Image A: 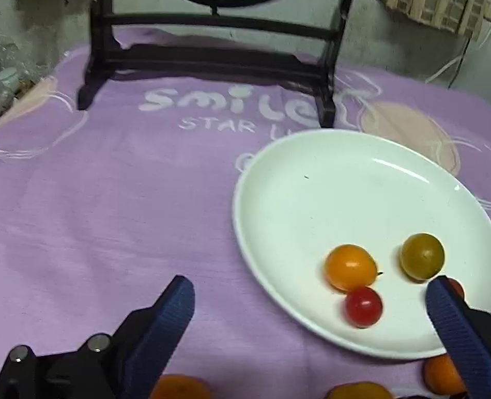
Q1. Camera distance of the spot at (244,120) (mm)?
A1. 363 millimetres

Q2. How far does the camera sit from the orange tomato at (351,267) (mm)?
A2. 206 millimetres

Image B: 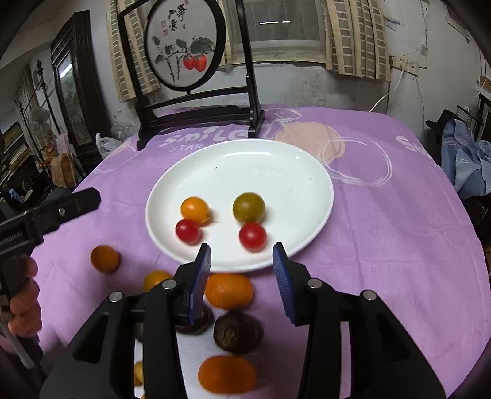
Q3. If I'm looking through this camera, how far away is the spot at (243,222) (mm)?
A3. 212 millimetres

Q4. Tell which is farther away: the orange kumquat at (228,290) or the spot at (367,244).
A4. the spot at (367,244)

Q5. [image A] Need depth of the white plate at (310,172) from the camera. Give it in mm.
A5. 316 millimetres

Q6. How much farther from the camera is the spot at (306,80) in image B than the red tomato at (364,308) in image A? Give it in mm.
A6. 624 millimetres

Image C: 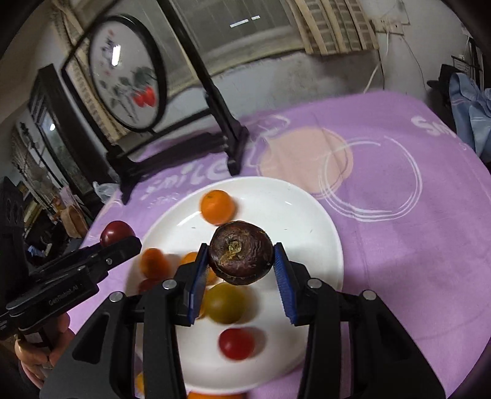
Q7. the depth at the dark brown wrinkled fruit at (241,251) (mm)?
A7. 105 millimetres

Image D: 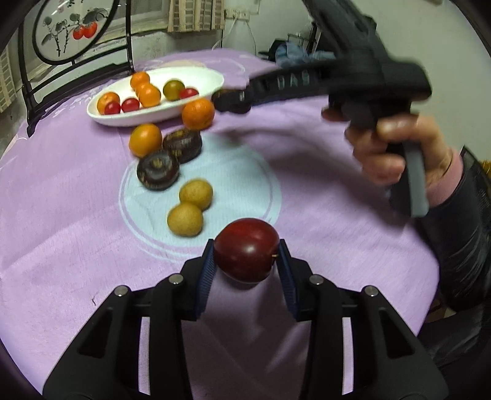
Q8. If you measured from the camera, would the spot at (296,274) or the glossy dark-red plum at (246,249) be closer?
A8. the spot at (296,274)

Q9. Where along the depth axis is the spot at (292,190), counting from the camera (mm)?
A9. 183 millimetres

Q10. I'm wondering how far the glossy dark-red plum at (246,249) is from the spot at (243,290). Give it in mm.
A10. 40 millimetres

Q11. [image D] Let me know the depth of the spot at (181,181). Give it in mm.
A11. 176 millimetres

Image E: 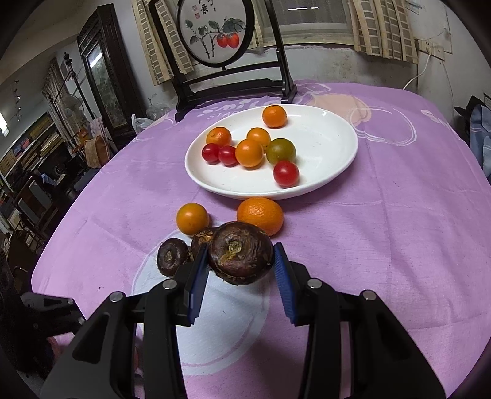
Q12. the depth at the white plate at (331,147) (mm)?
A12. 247 millimetres

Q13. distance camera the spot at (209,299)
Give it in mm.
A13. 155 millimetres

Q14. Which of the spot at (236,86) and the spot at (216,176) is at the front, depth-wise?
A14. the spot at (216,176)

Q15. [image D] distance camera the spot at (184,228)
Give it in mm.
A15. 128 millimetres

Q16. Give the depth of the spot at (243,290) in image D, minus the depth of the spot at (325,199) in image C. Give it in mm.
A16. -89 millimetres

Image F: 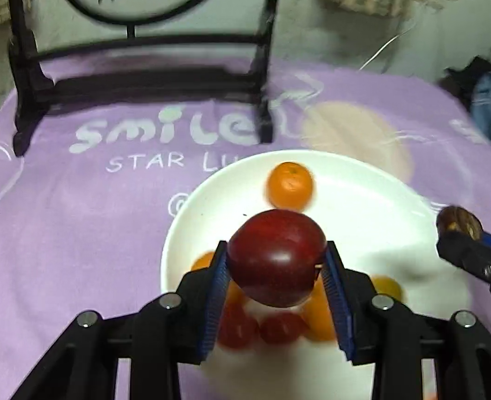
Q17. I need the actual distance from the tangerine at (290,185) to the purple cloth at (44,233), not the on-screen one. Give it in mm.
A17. 238 millimetres

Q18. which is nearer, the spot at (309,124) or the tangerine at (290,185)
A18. the tangerine at (290,185)

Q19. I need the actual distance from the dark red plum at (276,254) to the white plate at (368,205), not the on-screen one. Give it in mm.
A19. 201 millimetres

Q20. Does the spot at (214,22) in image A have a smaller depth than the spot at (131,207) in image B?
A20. no

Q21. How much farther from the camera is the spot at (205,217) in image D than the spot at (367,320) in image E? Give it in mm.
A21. 102 millimetres

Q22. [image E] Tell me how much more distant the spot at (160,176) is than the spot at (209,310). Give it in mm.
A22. 170 millimetres

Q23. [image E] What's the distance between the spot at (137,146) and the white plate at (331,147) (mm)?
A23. 476 millimetres

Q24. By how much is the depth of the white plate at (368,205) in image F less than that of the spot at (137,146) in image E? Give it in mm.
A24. 179 millimetres

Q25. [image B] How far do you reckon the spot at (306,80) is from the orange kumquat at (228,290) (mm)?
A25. 1030 millimetres

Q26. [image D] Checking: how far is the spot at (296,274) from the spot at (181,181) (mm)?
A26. 138 millimetres

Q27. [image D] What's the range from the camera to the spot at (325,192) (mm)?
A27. 185 millimetres

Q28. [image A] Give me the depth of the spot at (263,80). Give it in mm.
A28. 437 millimetres

